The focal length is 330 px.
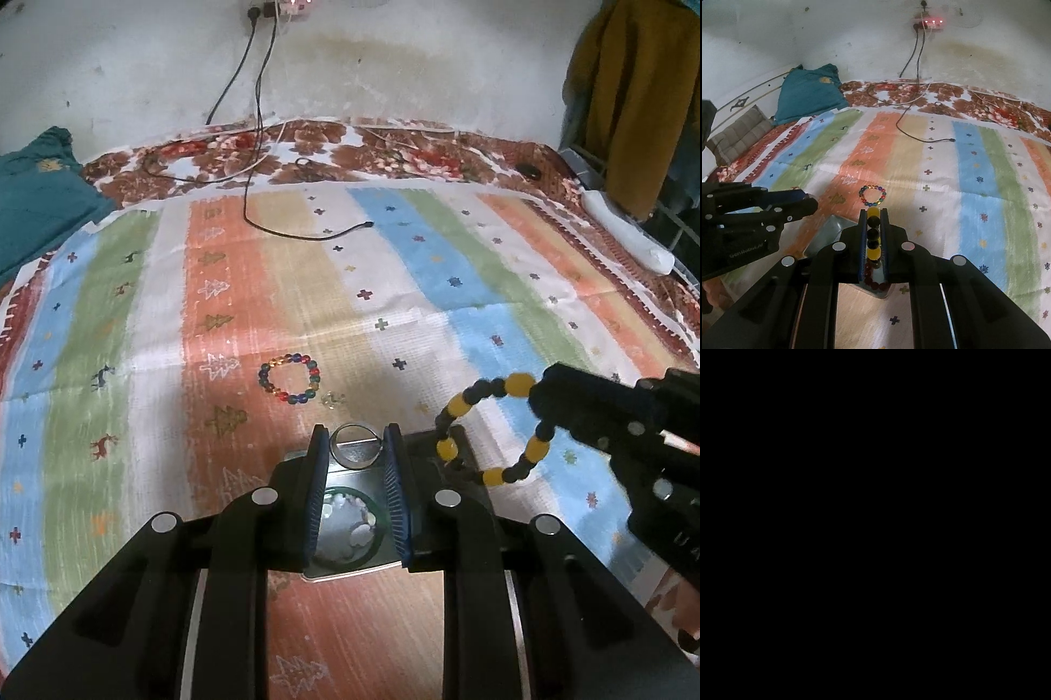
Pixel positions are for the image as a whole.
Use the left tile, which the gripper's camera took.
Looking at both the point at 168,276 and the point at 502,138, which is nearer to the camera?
the point at 168,276

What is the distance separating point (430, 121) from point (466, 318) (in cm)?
86.8

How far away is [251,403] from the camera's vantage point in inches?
12.13

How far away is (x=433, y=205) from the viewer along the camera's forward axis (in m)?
0.646

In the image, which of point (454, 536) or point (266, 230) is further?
point (266, 230)

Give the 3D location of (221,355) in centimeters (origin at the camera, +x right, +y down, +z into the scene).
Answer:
(-13.9, 0.6, 33.8)

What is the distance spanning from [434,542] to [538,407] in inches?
3.18

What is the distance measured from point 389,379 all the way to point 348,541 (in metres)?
0.172

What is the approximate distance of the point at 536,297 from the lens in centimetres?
47.8

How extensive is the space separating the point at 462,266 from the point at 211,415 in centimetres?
42.0

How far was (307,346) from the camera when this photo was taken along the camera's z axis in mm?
363

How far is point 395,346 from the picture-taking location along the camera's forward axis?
0.374m

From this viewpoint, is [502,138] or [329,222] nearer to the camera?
[329,222]

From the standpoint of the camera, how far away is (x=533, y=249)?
592 mm

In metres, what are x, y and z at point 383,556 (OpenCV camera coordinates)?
(0.026, 0.164, 0.226)

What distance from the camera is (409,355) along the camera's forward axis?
36.9cm

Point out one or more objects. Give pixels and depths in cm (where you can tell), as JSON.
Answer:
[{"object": "small round tin", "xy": [354, 448], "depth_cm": 12.3}, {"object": "yellow-and-black bracelet", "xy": [492, 430]}, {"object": "multicoloured bead bracelet", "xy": [290, 378]}, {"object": "metal box", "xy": [349, 538], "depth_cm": 23.3}, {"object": "striped bedspread", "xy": [457, 280], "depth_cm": 46.6}]

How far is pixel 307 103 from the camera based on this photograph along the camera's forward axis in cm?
76.3
